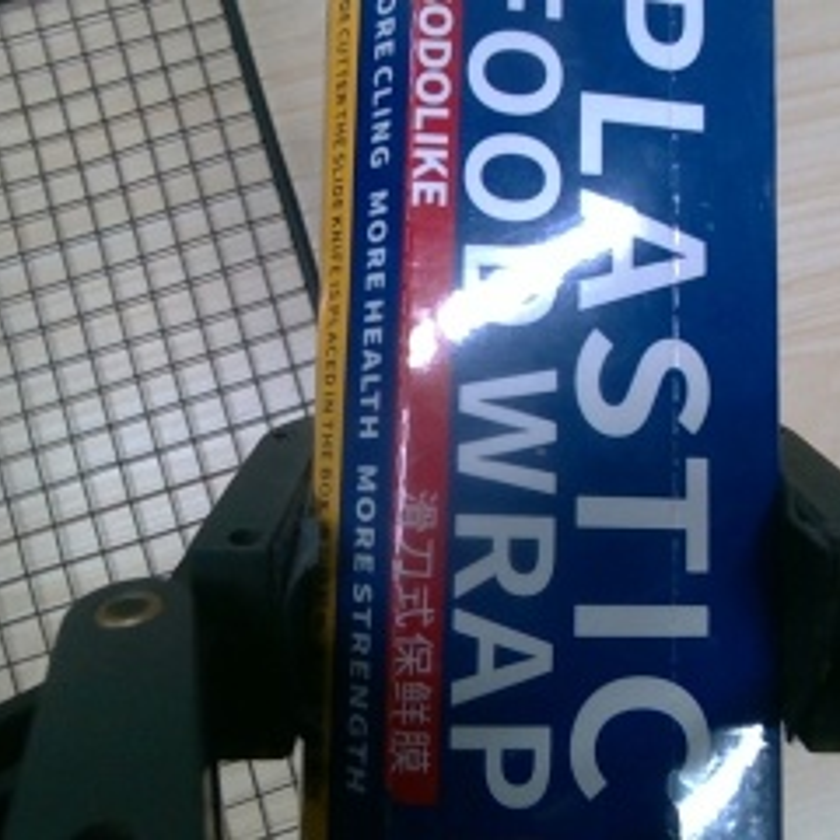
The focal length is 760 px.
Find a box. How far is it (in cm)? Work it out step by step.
Position in the image: (547, 397)
Edges: (320, 419), (775, 419)
Size in pixels = 775 - 320 = 455 px
Real size: about 5.0 cm
Depth = focal length * real size / size in pixels = 760 * 5.0 / 455 = 8.4 cm
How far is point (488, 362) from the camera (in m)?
0.081
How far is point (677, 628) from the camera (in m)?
0.080
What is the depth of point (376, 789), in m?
0.076
